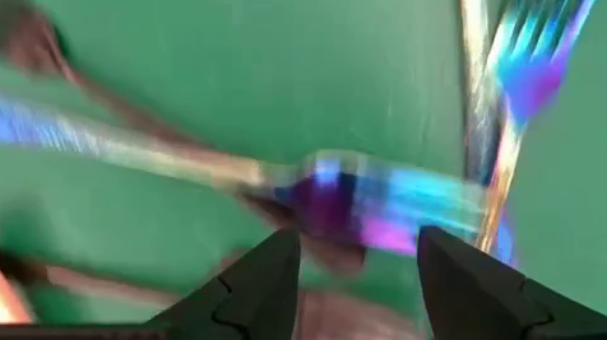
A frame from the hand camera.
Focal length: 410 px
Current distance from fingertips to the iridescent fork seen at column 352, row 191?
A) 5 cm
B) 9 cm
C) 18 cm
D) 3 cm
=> A) 5 cm
